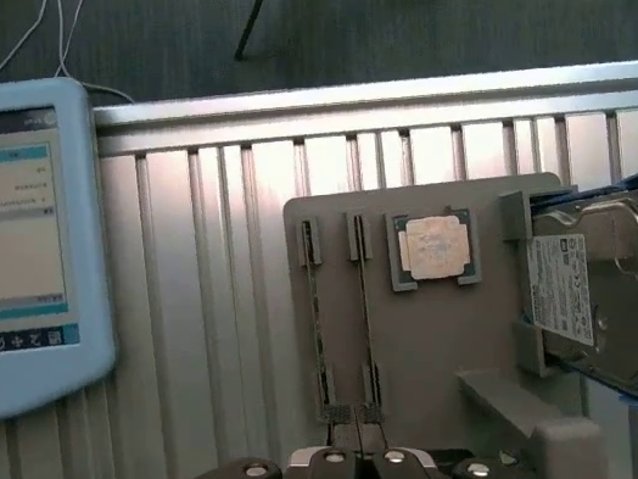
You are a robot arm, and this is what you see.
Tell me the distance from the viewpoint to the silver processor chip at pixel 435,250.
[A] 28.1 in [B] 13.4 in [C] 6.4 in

[B] 13.4 in

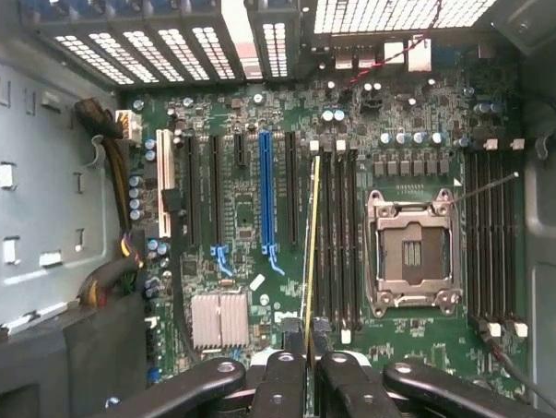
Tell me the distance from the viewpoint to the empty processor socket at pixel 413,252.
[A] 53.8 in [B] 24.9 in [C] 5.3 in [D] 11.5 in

[D] 11.5 in

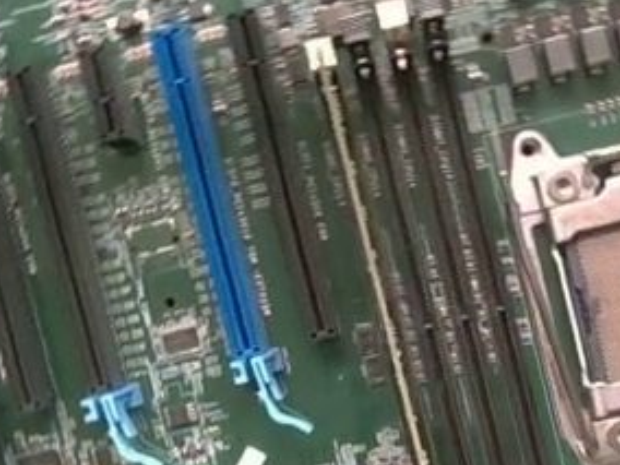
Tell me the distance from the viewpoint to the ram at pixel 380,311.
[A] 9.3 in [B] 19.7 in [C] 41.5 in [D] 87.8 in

[A] 9.3 in

